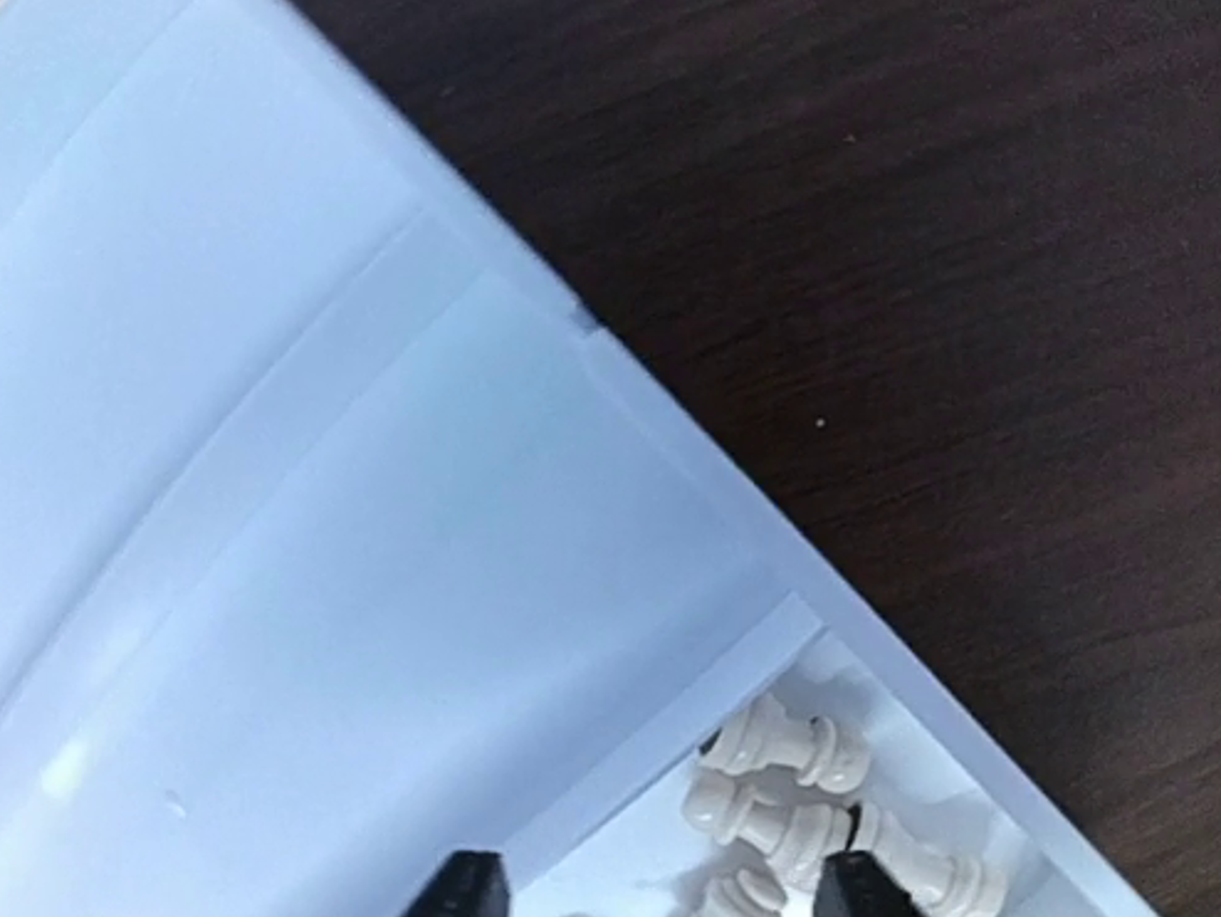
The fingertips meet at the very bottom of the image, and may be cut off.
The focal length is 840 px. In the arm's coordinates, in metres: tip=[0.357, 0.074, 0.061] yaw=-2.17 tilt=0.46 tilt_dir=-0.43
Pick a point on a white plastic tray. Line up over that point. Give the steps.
White plastic tray: pixel (292, 564)
Going straight down, the gripper lands at: (682, 771)
Offset right in the image ≈ -0.072 m
Offset up in the image ≈ 0.036 m
Image right, in the arm's axes = (cos(yaw), sin(yaw)) = (cos(-2.17), sin(-2.17)) = (-0.564, -0.826)
Image up, in the arm's axes = (-sin(yaw), cos(yaw)) = (0.826, -0.564)
Move = offset right × image right + offset up × image up = -0.072 × (-0.564, -0.826) + 0.036 × (0.826, -0.564) = (0.070, 0.039) m
Target = tip + move = (0.357, 0.074) + (0.070, 0.039) = (0.427, 0.113) m
Distance to move = √(0.070² + 0.039²) = 0.080 m
Lined up before the move (within 0.02 m)? 0.080 ≥ 0.02, so no
